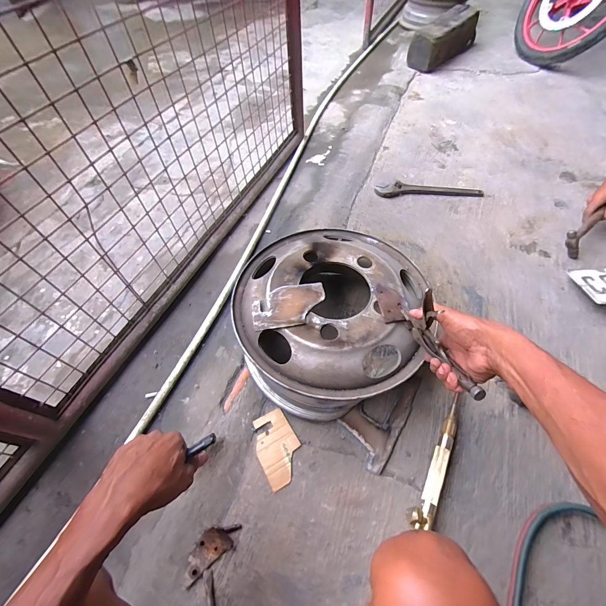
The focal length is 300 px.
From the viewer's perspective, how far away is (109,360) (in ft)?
2.47

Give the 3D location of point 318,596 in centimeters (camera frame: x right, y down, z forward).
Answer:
(2.8, 52.2, 53.8)

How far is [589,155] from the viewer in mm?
1250

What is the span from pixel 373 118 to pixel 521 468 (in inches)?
59.22

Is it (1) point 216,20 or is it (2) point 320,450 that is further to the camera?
(1) point 216,20

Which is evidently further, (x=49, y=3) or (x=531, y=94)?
(x=531, y=94)

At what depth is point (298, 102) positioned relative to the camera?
1.26 m

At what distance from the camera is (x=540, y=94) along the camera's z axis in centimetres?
157.2

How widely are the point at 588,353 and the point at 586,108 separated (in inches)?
57.22

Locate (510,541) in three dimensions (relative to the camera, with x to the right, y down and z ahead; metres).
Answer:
(0.388, 0.446, 0.566)

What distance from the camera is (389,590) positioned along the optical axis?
0.824 ft

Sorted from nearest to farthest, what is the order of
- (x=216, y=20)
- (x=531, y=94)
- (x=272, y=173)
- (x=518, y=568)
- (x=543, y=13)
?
1. (x=518, y=568)
2. (x=216, y=20)
3. (x=272, y=173)
4. (x=531, y=94)
5. (x=543, y=13)

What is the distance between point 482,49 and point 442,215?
5.619 ft

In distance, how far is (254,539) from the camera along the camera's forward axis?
0.58 m

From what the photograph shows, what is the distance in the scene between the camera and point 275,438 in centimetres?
67.8

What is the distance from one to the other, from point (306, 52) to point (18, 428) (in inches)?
93.04

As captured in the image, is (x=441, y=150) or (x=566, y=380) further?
(x=441, y=150)

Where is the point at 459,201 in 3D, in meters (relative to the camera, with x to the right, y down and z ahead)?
(0.573, -0.372, 1.109)

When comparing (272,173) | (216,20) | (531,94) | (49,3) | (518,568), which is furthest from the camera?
(531,94)

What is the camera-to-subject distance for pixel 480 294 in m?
0.88

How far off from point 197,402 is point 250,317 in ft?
0.90

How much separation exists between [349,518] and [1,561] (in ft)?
2.26

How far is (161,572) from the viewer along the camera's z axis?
552 millimetres
